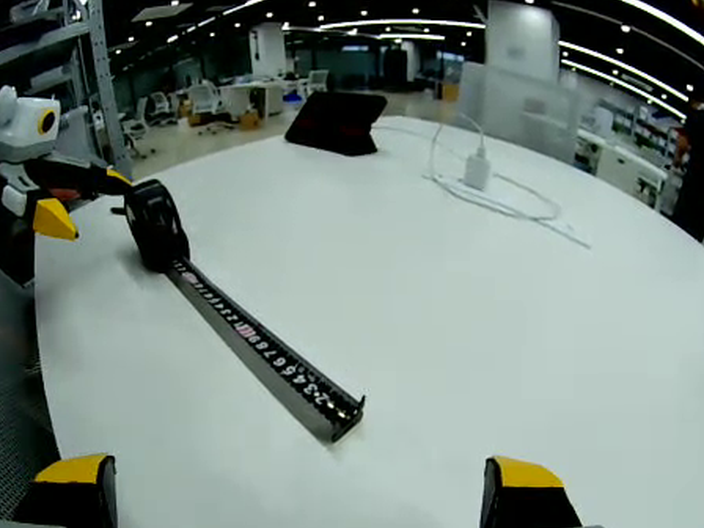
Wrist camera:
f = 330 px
<question>Can you tell how far the point @ (266, 355) is from the camera?</question>
<answer>209mm</answer>
<question>Report the depth value at the spot at pixel (283, 447).</question>
<answer>166mm</answer>
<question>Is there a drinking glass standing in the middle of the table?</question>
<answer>No, there is no drinking glass in the middle of the table.</answer>
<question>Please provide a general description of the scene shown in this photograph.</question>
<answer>A tape measure lies on a large table with its blade extended, and a dark, angular object and a cable with a plug-like block rest farther back. Parts of robotic grippers are visible at the edges of the view. Behind the table is an office-like area with chairs, desks and ceiling lights.</answer>
<question>Guess how far the spot at pixel (190, 139) is from the lens.</question>
<answer>3590mm</answer>
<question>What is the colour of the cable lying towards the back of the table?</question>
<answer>White</answer>
